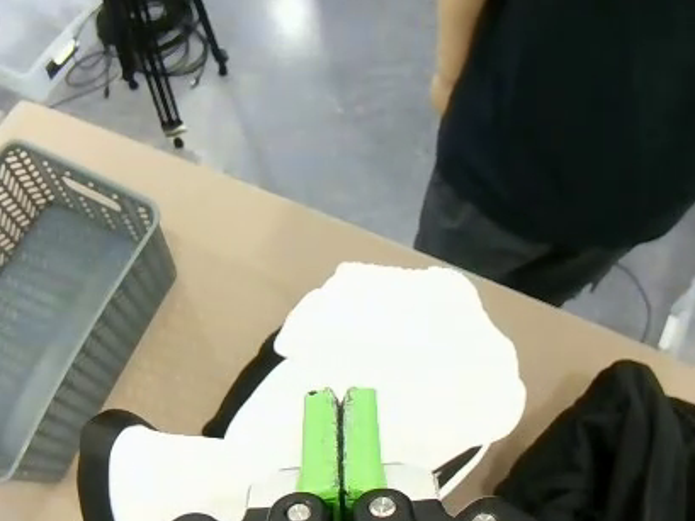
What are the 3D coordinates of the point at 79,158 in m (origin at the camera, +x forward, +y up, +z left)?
(0.728, 0.130, 0.340)

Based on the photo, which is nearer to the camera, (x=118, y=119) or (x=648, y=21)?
(x=648, y=21)

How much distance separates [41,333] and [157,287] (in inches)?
6.00

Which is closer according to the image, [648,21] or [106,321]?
[648,21]

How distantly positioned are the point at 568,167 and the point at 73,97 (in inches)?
67.42

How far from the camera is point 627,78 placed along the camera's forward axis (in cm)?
52.6

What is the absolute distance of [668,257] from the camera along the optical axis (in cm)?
165.6

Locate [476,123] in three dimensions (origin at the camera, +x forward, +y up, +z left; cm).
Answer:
(72.2, 16.6, -15.4)

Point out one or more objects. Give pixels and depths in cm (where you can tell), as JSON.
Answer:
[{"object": "white garment", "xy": [408, 338]}, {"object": "black lettered T-shirt", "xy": [680, 24], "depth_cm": 45.1}]

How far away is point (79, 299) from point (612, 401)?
21.85 inches

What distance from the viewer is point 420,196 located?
170.0cm

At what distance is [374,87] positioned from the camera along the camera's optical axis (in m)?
1.855

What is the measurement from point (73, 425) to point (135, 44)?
148.7 cm

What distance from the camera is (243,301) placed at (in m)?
0.658

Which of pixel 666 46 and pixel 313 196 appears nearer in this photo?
pixel 666 46

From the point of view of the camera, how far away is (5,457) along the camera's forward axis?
572mm

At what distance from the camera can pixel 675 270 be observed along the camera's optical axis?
164.0 centimetres

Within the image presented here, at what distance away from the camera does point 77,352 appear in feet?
1.648
